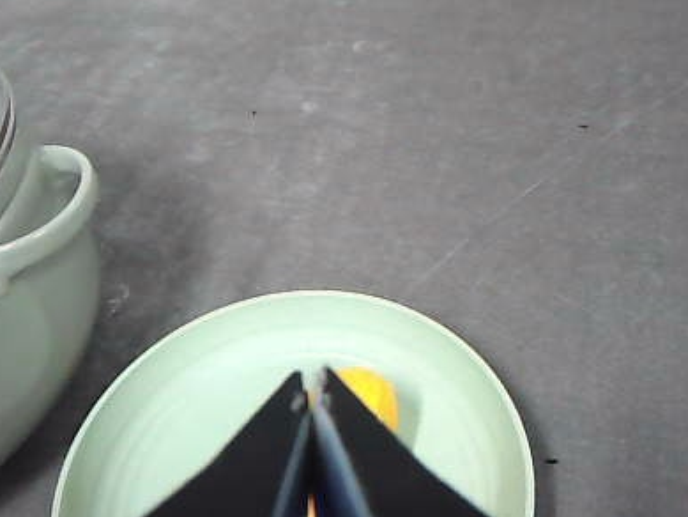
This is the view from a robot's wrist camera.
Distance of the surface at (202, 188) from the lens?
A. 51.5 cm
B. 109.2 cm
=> A
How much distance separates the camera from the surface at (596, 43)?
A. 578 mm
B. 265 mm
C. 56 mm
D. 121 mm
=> A
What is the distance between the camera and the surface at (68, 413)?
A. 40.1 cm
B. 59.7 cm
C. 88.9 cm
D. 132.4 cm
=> A
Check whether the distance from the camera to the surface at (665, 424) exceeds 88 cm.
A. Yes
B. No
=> B
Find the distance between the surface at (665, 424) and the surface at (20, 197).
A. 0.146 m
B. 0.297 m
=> B
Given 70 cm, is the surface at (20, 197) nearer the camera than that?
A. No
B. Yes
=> B
